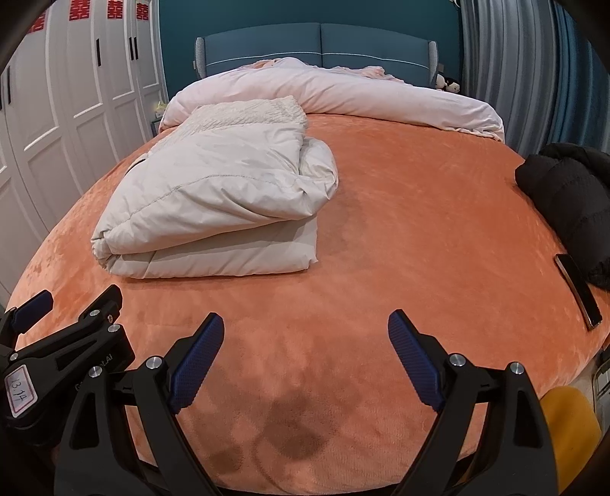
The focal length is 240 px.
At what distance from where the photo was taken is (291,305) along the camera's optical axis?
0.20m

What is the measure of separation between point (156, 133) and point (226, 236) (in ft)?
6.38

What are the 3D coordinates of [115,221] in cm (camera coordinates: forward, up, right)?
(15.4, 2.3, -16.5)

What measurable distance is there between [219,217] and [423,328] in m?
0.19

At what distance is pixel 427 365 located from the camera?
0.229 feet

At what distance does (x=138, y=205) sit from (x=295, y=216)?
13.1 cm

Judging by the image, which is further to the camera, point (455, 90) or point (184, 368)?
point (455, 90)

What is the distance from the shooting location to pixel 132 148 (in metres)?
1.25

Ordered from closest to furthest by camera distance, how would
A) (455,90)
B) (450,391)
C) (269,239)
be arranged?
(450,391)
(269,239)
(455,90)

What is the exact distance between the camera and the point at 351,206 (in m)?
0.31

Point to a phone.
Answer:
(577, 289)

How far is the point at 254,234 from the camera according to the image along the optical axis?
0.19m

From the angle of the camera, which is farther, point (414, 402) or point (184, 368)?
point (414, 402)

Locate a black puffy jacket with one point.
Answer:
(572, 198)

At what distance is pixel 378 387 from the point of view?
0.14 m

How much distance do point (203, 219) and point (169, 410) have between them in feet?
0.42

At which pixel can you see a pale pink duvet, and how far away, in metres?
(343, 95), 0.751 metres

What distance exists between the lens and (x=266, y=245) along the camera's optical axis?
19.4 cm

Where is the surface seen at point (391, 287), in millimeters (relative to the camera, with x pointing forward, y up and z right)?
(210, -37, 82)

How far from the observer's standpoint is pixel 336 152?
475 mm
